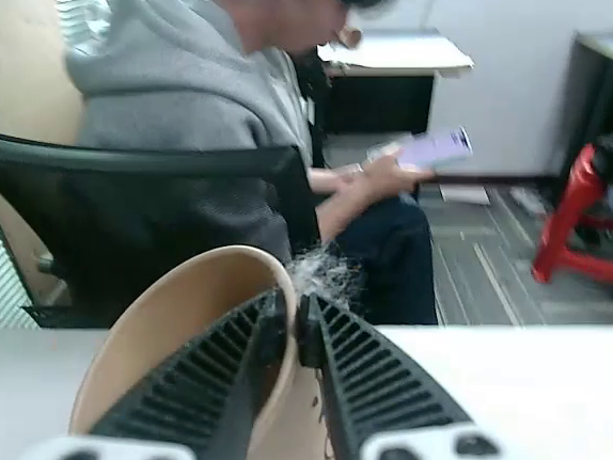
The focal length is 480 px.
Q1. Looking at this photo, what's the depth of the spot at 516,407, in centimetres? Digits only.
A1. 40.2

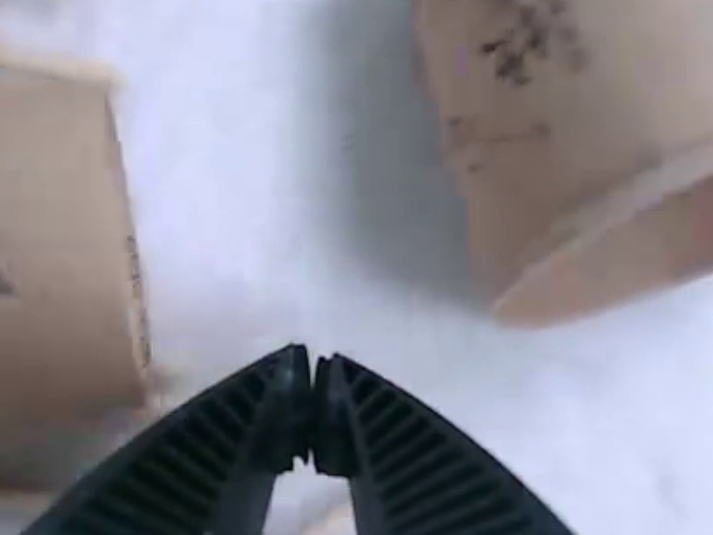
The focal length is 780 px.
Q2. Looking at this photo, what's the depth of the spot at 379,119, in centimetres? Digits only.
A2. 16.5

